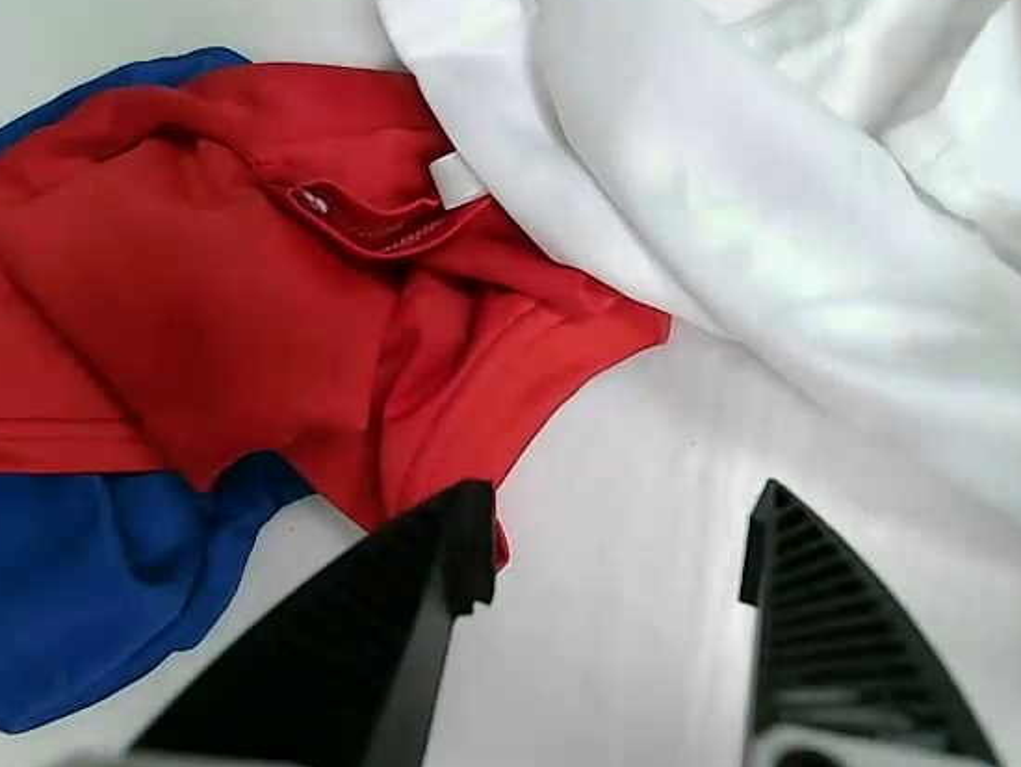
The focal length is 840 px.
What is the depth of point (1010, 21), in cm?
22.8
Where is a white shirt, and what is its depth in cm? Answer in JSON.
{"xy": [814, 205], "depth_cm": 24.2}
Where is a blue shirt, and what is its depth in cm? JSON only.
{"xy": [69, 632], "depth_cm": 24.5}
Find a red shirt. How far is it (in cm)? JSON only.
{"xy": [240, 257], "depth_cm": 24.4}
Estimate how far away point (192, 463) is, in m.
0.248
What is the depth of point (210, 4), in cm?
28.8
